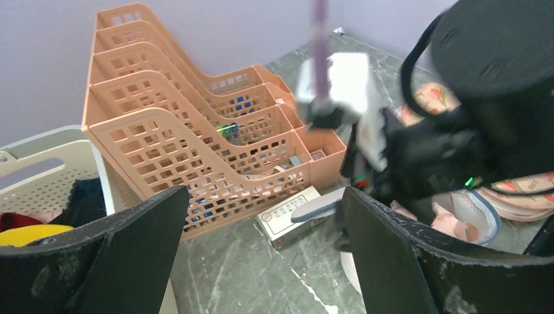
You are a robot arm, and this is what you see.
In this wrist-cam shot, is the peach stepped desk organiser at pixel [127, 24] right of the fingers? No.
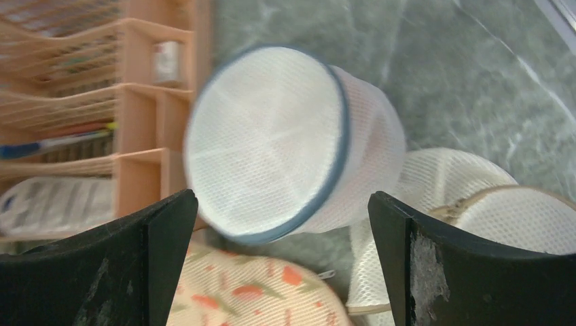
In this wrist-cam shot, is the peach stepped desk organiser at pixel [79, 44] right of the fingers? No.
